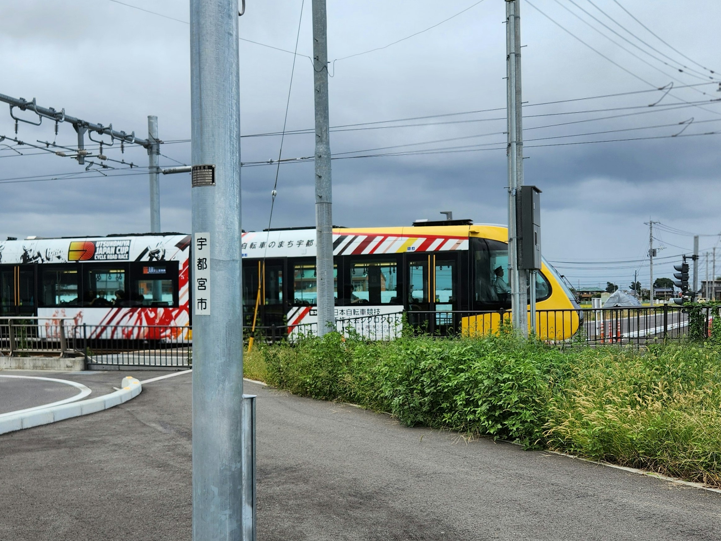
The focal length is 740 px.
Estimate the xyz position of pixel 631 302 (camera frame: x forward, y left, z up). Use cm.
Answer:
(5417, -1984, -244)

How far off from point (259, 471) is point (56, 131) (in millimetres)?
18446

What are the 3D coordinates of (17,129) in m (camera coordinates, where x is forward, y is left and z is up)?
(21.05, 9.66, 3.92)

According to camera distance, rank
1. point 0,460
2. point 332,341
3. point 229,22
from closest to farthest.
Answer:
point 229,22, point 0,460, point 332,341

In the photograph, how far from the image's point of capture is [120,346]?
22.9 meters

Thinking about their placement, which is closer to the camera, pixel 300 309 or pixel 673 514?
pixel 673 514

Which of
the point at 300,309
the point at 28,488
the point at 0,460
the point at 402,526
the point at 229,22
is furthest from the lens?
the point at 300,309

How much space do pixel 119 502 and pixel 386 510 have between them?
217 centimetres

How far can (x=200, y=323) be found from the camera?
263cm

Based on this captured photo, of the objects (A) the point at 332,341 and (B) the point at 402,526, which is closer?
(B) the point at 402,526

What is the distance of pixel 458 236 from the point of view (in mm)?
19318

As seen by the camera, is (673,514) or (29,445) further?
(29,445)

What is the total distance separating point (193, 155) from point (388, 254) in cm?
1729

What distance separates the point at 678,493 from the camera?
5.94 metres

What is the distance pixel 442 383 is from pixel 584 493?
3.06m

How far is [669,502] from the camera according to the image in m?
5.69

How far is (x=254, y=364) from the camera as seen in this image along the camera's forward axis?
1573cm

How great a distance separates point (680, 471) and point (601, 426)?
82 centimetres

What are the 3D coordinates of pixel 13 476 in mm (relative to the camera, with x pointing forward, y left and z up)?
(6654, 3220, -1911)

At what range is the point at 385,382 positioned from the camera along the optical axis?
32.1 feet

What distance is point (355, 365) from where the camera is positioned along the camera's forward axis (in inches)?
444

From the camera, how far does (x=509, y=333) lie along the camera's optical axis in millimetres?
12409

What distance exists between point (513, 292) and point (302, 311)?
905cm
